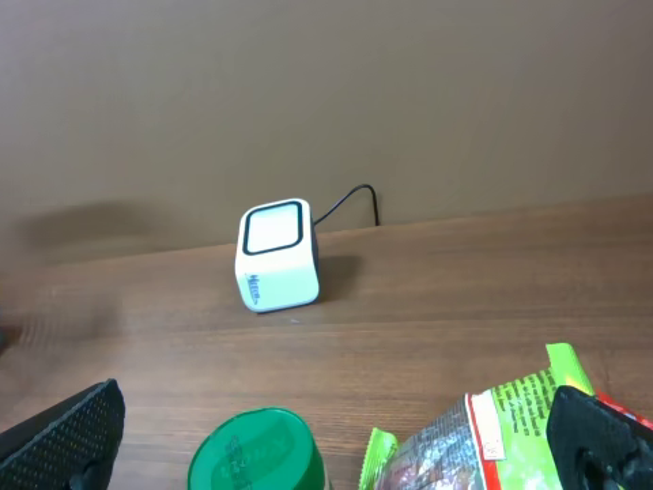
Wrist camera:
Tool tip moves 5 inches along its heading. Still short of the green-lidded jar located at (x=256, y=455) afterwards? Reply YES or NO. NO
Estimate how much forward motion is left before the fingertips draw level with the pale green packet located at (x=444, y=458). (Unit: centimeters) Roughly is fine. ~10 centimeters
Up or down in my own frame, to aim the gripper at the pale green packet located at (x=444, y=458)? down
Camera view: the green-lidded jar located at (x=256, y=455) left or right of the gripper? left
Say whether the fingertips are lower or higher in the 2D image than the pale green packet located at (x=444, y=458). higher
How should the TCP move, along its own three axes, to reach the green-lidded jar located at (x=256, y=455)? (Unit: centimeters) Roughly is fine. 4 centimeters left, 12 centimeters down, 9 centimeters forward
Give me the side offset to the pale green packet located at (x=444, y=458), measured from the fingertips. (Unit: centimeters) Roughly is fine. 6 centimeters right
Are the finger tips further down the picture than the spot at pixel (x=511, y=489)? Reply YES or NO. NO
